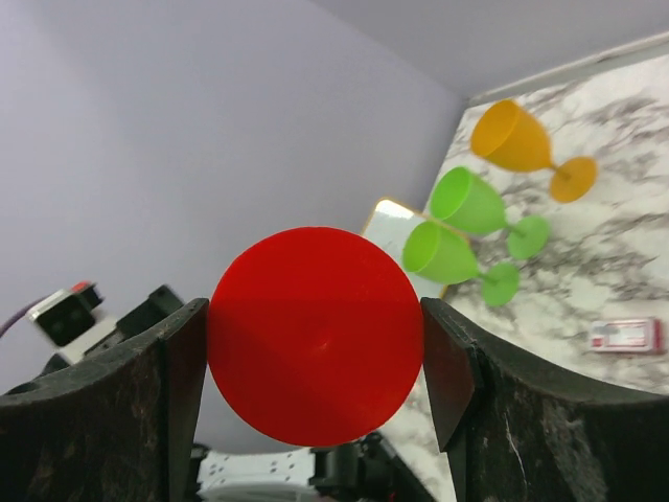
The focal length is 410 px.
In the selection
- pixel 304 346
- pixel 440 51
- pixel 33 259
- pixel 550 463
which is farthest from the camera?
pixel 440 51

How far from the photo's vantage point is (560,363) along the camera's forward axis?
20.36 inches

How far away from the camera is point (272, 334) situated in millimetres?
137

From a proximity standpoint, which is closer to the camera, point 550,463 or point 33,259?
point 550,463

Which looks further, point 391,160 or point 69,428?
point 391,160

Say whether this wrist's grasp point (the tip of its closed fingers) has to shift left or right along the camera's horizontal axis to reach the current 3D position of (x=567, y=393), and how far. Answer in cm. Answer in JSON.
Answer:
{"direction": "right", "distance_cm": 4.1}

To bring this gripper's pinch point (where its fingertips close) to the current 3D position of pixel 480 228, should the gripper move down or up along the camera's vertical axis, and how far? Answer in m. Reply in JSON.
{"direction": "up", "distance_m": 0.053}

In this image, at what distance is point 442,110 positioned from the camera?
96.9cm

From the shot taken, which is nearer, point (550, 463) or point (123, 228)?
point (550, 463)

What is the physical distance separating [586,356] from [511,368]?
501 mm

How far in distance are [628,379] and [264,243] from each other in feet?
1.571

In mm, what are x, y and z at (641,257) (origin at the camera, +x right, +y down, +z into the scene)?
(359, 6, 479)

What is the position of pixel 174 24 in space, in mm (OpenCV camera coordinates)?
(-300, -422, 753)

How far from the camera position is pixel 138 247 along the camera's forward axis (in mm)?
787

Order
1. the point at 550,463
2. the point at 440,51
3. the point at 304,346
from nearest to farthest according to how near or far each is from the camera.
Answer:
the point at 550,463, the point at 304,346, the point at 440,51

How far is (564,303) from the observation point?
543 millimetres

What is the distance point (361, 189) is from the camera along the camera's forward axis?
92.9 centimetres

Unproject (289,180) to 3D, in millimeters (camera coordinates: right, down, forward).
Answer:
(-100, -153, 870)

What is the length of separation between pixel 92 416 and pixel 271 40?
87.7cm

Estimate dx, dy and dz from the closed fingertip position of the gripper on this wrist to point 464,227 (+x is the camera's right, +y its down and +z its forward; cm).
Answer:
(18.7, -5.4, 43.0)

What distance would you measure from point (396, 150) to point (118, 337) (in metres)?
0.728

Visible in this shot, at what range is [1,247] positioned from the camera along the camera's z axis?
709mm

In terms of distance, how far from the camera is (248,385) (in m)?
0.136

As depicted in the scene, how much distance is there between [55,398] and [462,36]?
2.812 ft

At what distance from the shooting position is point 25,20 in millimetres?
678

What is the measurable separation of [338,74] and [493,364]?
2.904 feet

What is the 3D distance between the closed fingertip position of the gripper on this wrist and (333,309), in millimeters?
12
